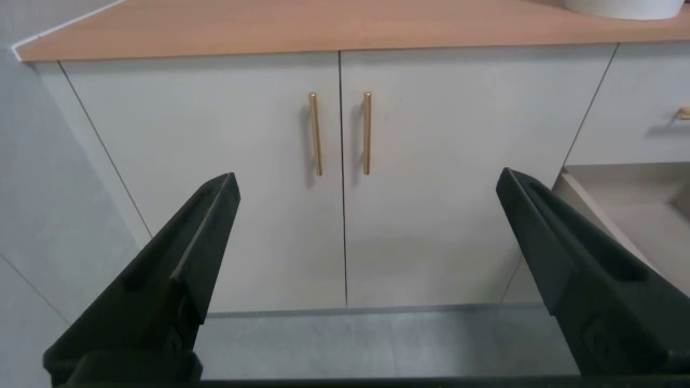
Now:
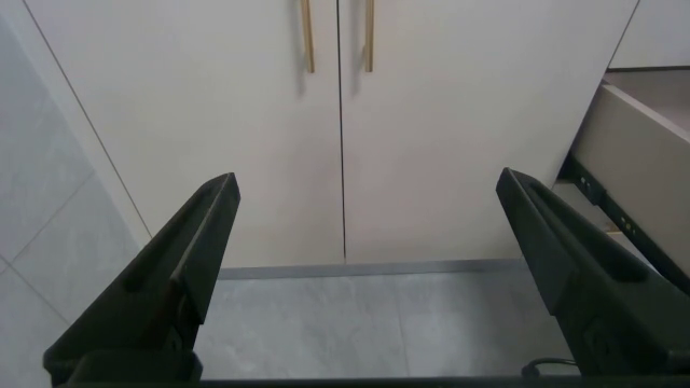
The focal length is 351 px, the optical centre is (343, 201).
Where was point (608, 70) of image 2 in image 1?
[566, 163]
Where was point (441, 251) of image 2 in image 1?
[430, 297]
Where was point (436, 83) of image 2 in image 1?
[422, 176]
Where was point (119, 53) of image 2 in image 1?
[159, 157]
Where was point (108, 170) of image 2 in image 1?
[144, 239]
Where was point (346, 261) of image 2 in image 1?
[348, 304]
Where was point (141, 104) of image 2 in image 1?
[176, 192]
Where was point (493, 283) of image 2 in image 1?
[477, 321]
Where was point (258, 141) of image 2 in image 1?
[272, 218]
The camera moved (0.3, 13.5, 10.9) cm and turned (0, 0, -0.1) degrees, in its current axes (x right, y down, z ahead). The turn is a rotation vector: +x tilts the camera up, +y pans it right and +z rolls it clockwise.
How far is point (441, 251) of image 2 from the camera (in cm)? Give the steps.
In image 1: (430, 297)
Lens distortion: small
With the camera's turn undone = (430, 297) rotated by (0, 0, 0.1) degrees = (430, 297)
Disparity in y = 297 - 251 = 46 px
Pixels from centre = 297 - 201 = 96 px
Depth = (focal length * move down - pixels from centre * move ahead) / disparity = (351 * 13.5 - 96 * 10.9) / 46 = (4738.5 - 1046.4) / 46 = 3692.1 / 46 = 80.3 cm
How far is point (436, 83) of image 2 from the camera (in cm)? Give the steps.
In image 1: (422, 176)
Lens distortion: small
With the camera's turn undone = (422, 176) rotated by (0, 0, 0.1) degrees = (422, 176)
Disparity in y = 176 - 83 = 93 px
Pixels from centre = 176 - 201 = -25 px
Depth = (focal length * move down - pixels from centre * move ahead) / disparity = (351 * 13.5 - (-25) * 10.9) / 93 = (4738.5 - (-272.5)) / 93 = 5011 / 93 = 53.9 cm
